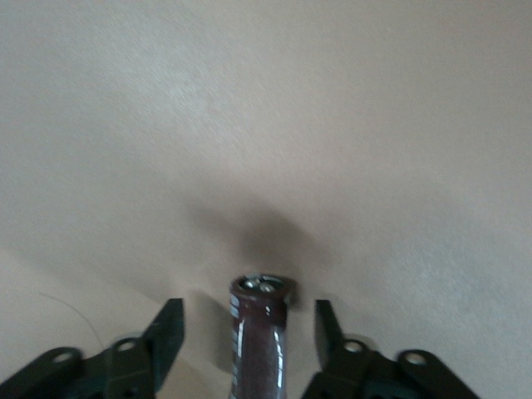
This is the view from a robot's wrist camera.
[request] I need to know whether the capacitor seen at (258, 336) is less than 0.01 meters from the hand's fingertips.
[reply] nope
